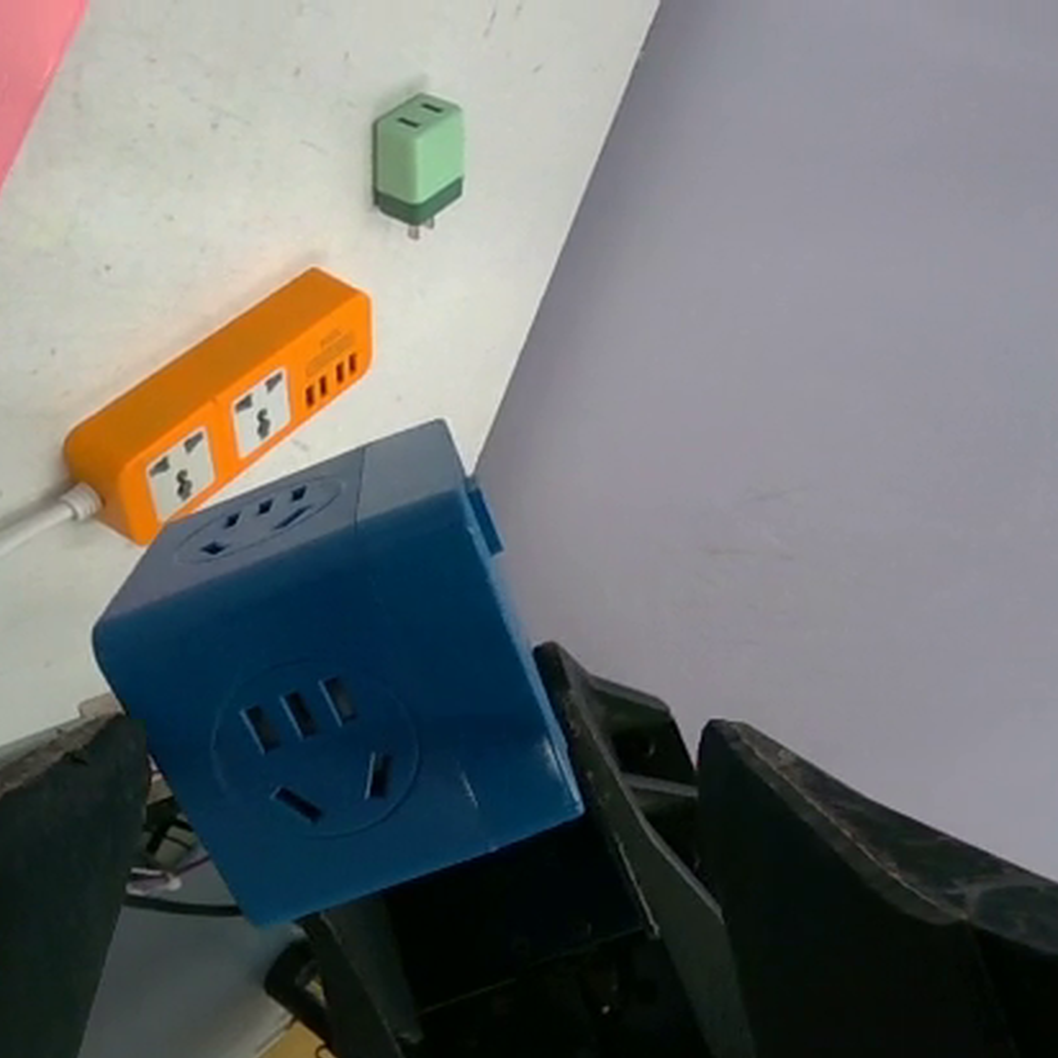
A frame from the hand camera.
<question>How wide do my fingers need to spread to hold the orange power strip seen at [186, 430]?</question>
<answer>Roughly 0.054m.</answer>
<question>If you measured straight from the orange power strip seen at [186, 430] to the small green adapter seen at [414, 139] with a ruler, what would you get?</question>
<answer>Roughly 0.172m.</answer>
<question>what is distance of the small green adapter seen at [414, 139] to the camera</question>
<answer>Roughly 0.454m.</answer>
